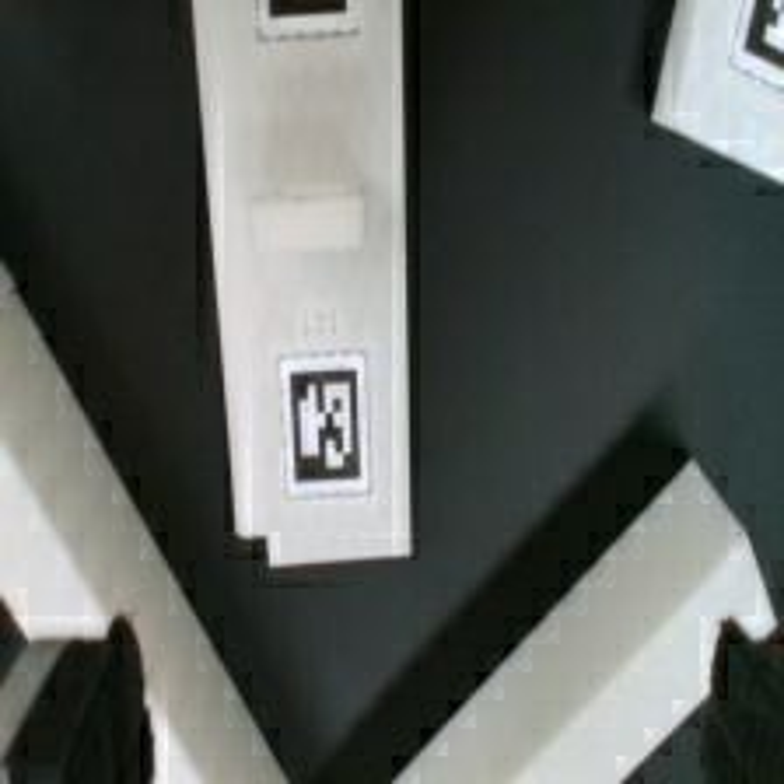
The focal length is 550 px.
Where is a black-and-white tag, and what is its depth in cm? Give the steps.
Location: (323, 397)
Endpoints: (286, 426), (367, 424)
Size in pixels = √((367 − 286)² + (426 − 424)²) = 81 px
Physical size ≈ 2.4 cm
Depth = focal length × physical size ÷ size in pixels = 550 × 2.4 ÷ 81 = 16.3 cm
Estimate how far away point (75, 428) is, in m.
0.169
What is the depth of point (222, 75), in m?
0.145
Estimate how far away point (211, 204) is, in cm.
15.1
